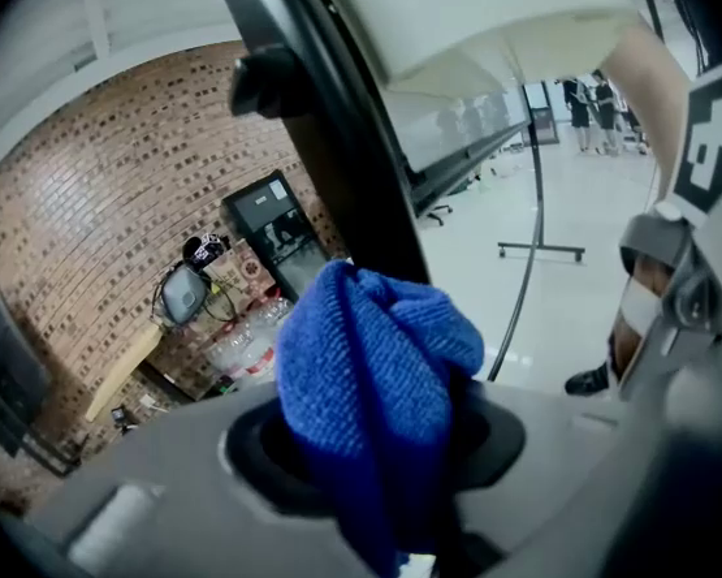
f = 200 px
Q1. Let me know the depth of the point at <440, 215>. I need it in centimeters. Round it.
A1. 204 centimeters

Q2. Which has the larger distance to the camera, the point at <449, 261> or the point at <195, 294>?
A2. The point at <449, 261>

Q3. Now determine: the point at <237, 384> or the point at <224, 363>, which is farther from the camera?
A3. The point at <237, 384>

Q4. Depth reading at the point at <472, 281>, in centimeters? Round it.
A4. 106 centimeters

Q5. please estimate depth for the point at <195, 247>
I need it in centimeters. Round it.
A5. 89 centimeters

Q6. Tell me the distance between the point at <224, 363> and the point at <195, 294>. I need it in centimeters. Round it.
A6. 47 centimeters

